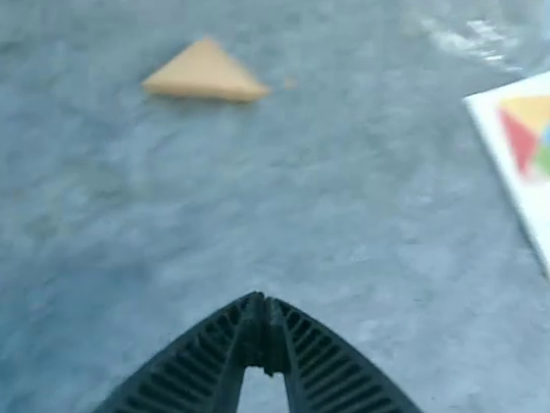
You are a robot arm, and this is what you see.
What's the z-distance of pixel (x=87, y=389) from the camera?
That's 15.7 centimetres.

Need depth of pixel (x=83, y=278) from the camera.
Its depth is about 16.6 centimetres.

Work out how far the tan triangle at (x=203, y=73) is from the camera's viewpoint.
Roughly 19.3 centimetres.

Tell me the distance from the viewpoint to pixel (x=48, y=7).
It's about 19.2 centimetres away.

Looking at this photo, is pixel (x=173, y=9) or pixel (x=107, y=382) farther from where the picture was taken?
My answer is pixel (x=173, y=9).

